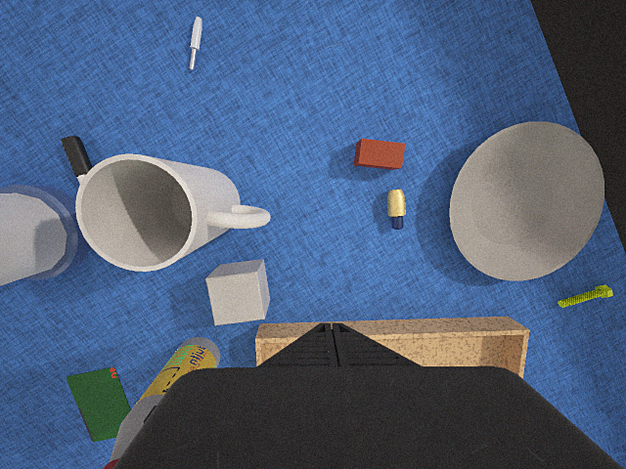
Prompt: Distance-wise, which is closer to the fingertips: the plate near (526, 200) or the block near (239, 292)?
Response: The block.

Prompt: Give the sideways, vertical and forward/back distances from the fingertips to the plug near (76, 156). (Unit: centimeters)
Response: 22.0 centimetres to the left, 9.4 centimetres up, 14.4 centimetres forward.

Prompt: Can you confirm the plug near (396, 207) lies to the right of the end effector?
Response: Yes.

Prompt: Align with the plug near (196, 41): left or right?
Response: Left.

